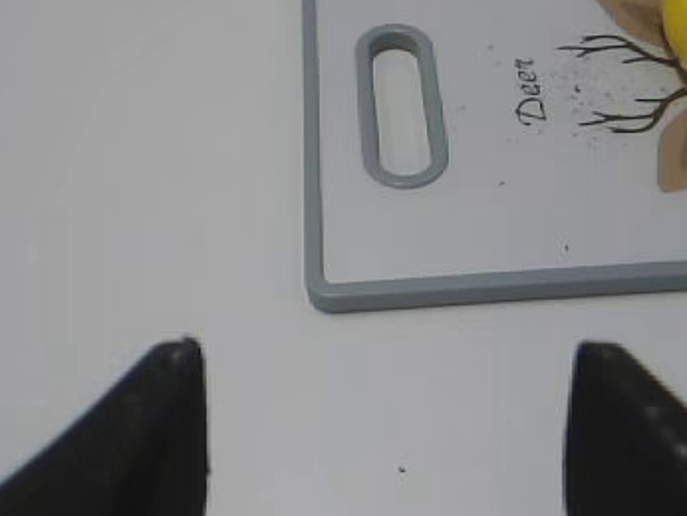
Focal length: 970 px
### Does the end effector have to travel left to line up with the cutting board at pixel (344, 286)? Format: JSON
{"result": true}

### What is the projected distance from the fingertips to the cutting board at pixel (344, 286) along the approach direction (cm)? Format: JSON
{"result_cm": 26.4}

